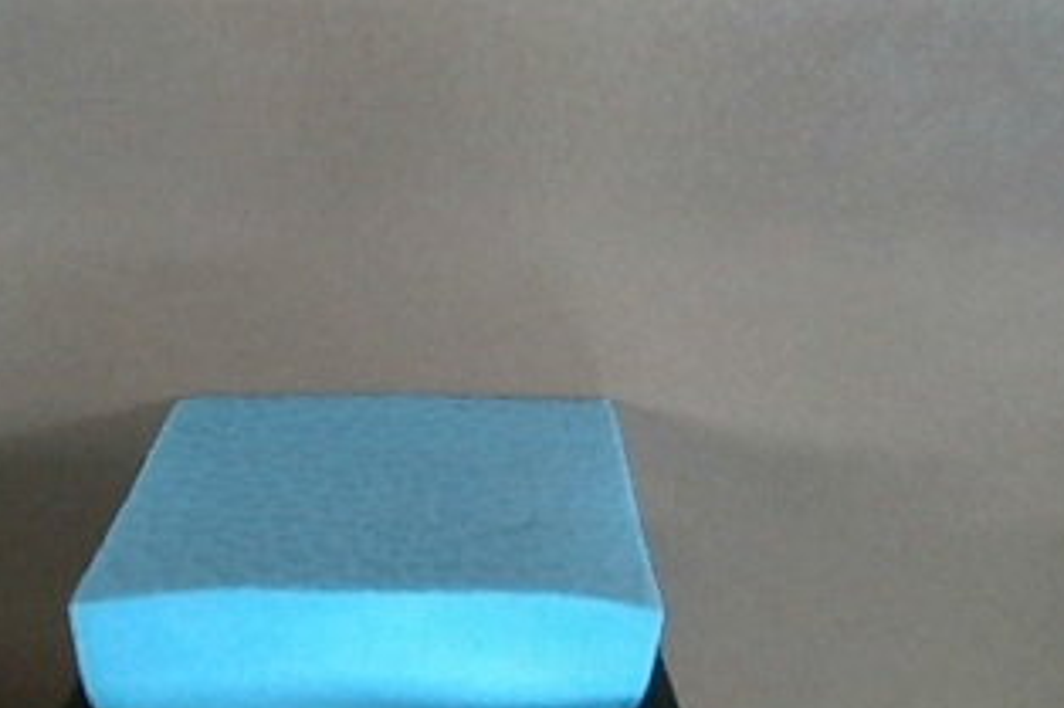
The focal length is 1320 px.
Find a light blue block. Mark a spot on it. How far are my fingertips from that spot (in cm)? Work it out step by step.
Where the fingertips would meet: at (382, 665), depth ≈ 16.4 cm
Light blue block: at (367, 621), depth ≈ 12.2 cm
Ahead = object depth − fingertip depth = 12.2 − 16.4 = -4.2 cm
Right of the fingertips ≈ 0.1 cm
Down from the fingertips ≈ -1.9 cm
Distance = √(ahead² + right² + down²) = √((-4.2)² + 0.1² + (-1.9)²) = 4.6 cm
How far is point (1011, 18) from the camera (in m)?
0.170
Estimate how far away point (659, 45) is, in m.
0.171
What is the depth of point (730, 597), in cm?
18.6
